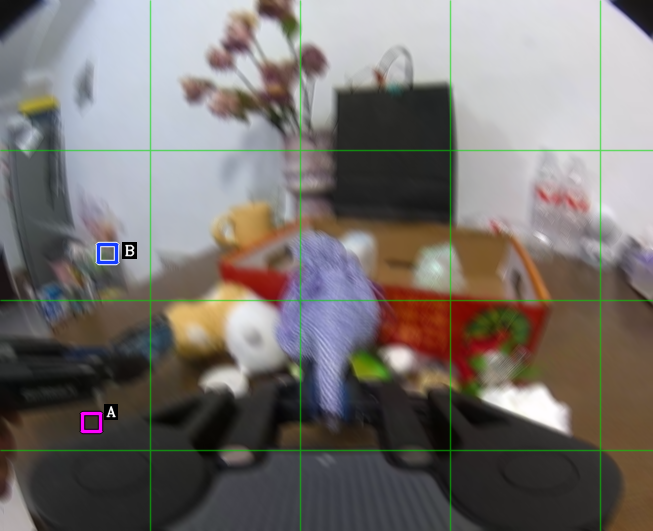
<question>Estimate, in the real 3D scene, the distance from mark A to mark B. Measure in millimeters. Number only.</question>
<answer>1710</answer>
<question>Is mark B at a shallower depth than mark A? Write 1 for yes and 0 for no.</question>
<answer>0</answer>
